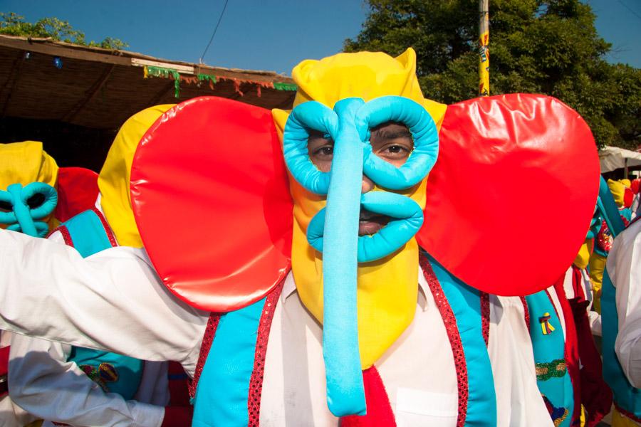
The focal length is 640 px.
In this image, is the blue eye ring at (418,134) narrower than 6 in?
Yes.

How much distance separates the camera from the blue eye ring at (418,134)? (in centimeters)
58.6

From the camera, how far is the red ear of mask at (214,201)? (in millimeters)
626

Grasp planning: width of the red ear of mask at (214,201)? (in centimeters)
14.8

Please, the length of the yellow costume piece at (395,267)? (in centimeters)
28.9

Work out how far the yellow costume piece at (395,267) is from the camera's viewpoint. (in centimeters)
58.8

